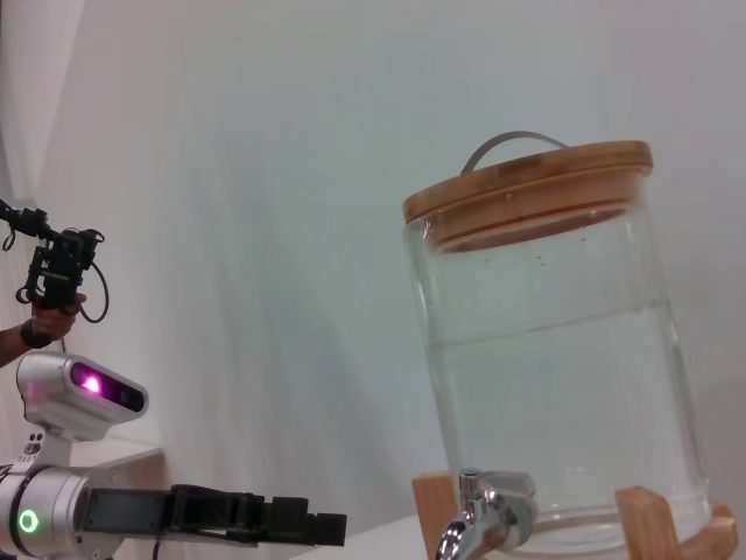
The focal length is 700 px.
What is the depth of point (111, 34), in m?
1.716
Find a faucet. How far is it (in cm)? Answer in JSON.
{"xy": [498, 513], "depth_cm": 39.8}
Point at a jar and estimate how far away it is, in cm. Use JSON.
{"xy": [553, 344], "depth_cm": 39.8}
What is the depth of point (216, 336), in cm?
143.1
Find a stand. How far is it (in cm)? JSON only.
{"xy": [651, 539], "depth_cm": 35.4}
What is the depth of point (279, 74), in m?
1.070
